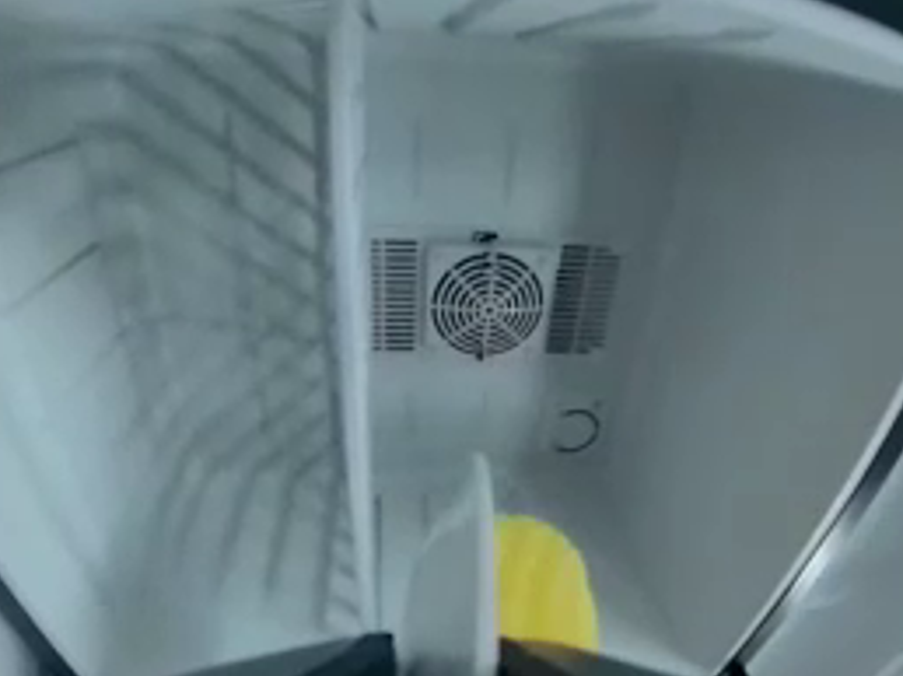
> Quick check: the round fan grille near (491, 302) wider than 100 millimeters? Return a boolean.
false
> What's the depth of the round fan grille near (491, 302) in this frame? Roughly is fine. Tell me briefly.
Close to 374 millimeters.
